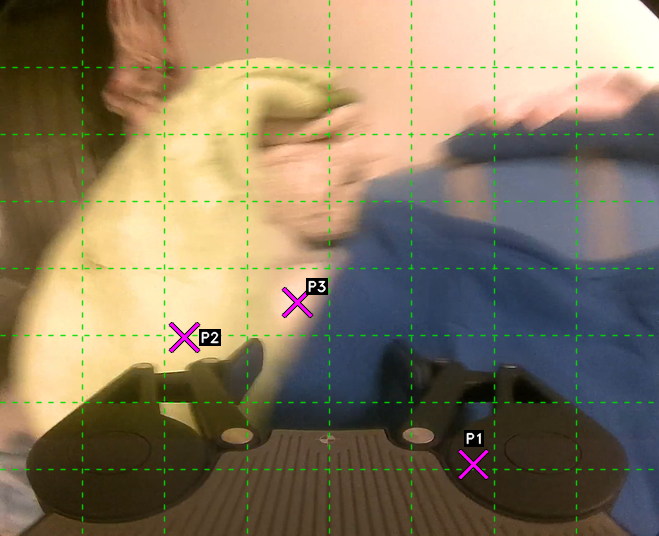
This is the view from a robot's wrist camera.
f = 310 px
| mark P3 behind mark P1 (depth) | 0.308 m |
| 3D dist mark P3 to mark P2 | 0.163 m |
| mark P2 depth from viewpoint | 0.210 m |
